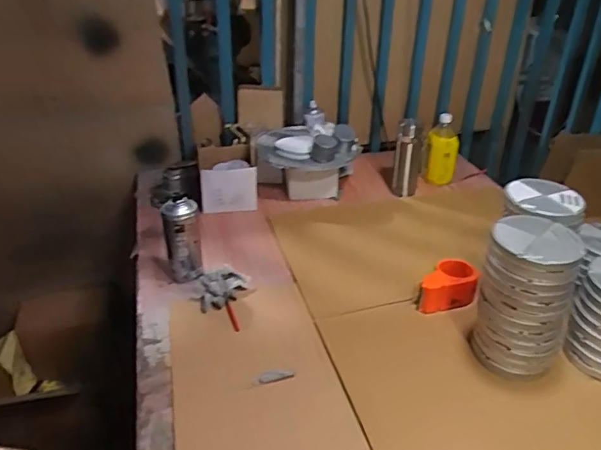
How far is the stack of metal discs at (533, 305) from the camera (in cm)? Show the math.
Endpoints: (541, 217), (504, 374)
Actual size: about 26.2 cm
Size in pixels = sqrt((541 - 504)^2 + (374 - 217)^2) = 161 px
Focal length: about 500 px
Depth = focal length * actual size / size in pixels = 500 * 26.2 / 161 = 81.4 cm
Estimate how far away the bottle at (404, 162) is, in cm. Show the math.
Endpoints: (411, 118), (402, 197)
Actual size: about 21.1 cm
Size in pixels = sqrt((411 - 402)^2 + (197 - 118)^2) = 80 px
Depth = focal length * actual size / size in pixels = 500 * 21.1 / 80 = 131.9 cm
